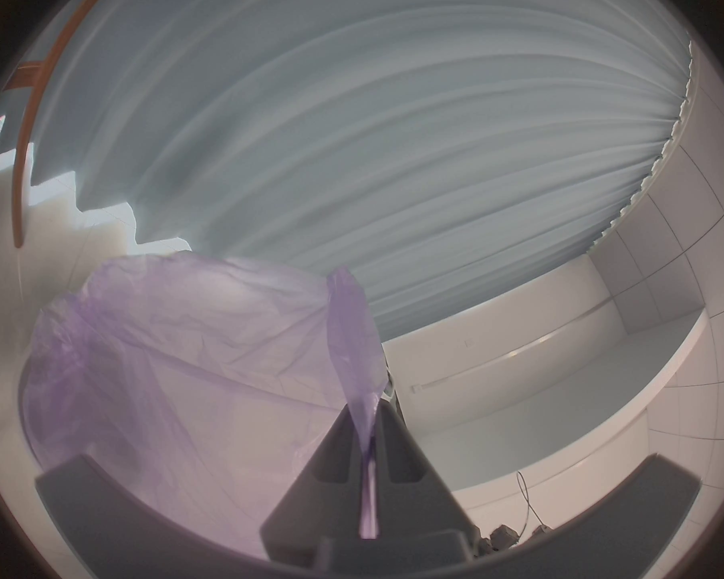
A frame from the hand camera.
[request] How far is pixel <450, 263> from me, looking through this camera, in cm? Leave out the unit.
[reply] 97.9
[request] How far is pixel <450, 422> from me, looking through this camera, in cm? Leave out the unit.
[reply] 162.7
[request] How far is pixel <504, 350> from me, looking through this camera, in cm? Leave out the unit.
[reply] 162.8
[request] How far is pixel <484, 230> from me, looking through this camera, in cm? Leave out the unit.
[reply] 79.0
